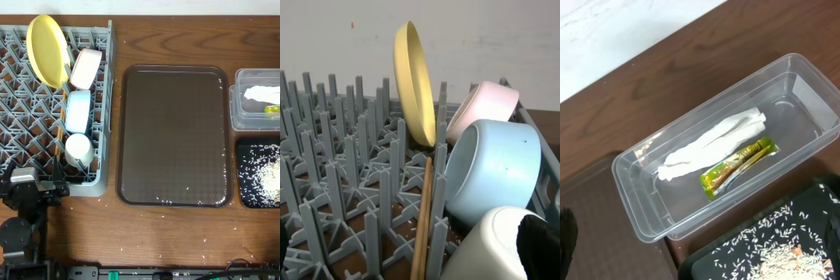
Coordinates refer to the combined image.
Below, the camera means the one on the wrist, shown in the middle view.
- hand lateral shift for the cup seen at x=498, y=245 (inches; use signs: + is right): 2.5
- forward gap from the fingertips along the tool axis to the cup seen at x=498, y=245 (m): 0.041
